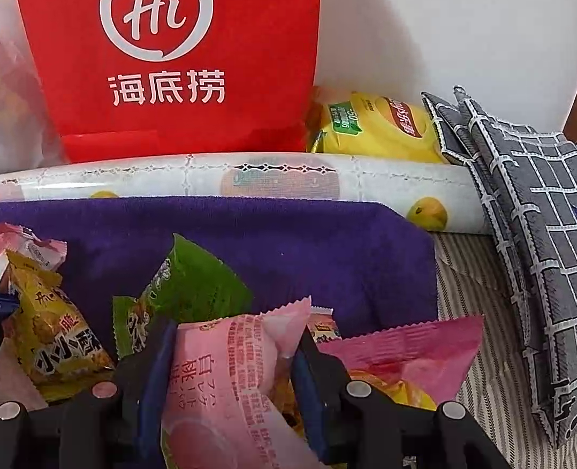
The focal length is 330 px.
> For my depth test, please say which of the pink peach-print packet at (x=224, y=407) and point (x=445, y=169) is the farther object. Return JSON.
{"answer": "point (x=445, y=169)"}
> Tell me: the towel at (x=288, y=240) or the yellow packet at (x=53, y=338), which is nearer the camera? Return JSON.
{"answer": "yellow packet"}
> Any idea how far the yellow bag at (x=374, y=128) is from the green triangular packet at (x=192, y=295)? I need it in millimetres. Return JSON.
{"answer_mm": 226}
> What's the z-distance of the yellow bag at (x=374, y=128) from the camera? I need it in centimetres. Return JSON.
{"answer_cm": 28.7}
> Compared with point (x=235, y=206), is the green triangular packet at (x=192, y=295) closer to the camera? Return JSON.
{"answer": true}
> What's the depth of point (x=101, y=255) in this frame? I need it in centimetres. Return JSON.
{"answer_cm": 20.7}
